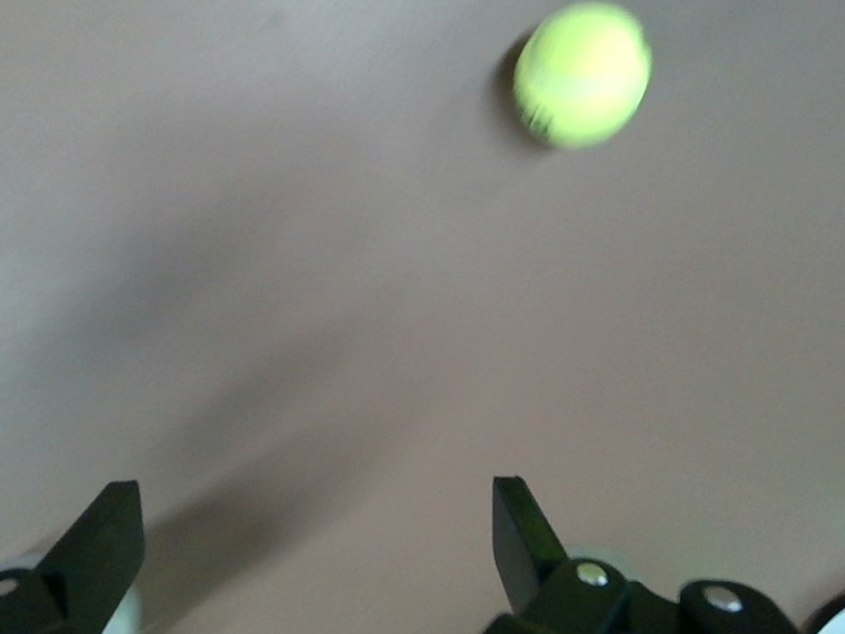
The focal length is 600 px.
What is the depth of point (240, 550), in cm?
42.9
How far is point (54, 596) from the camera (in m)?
0.109
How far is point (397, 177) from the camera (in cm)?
35.4
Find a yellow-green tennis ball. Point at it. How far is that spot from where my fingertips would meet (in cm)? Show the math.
Where the fingertips would meet: at (318, 488), depth ≈ 16.4 cm
Yellow-green tennis ball: at (585, 62), depth ≈ 29.3 cm
Ahead = object depth - fingertip depth = 29.3 - 16.4 = 12.9 cm
Right of the fingertips ≈ 12.4 cm
Down from the fingertips ≈ -16.3 cm
Distance = sqrt(ahead^2 + right^2 + down^2) = sqrt(12.9^2 + 12.4^2 + (-16.3)^2) = 24.2 cm
